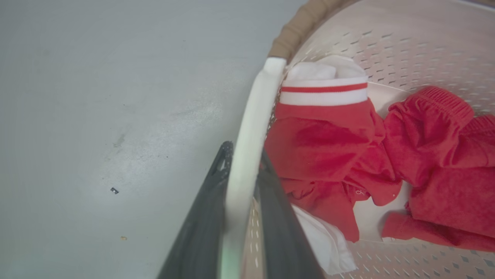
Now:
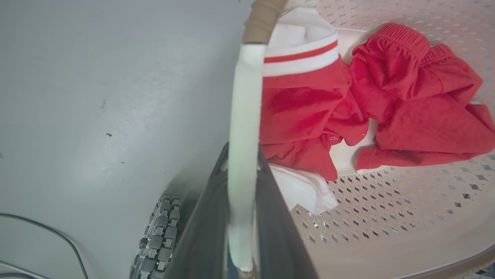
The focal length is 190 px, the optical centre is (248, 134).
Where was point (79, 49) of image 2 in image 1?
[101, 51]
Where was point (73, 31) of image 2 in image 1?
[97, 23]
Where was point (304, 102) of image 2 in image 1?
moved
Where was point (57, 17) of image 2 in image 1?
[78, 0]
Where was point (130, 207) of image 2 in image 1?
out of view
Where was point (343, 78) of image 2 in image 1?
moved
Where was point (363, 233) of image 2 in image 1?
out of view
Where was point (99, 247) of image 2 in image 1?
out of view
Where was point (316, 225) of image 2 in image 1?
out of view
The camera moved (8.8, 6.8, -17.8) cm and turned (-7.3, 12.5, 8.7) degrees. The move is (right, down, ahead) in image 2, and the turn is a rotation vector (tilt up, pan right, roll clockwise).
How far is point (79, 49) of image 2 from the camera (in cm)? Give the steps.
Same point in image 1: (101, 51)
Lens distortion: too large to triangulate
Estimated depth: about 33.4 cm
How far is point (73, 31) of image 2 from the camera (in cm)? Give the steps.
Same point in image 1: (97, 23)
Lens distortion: too large to triangulate
Estimated depth: about 32.3 cm
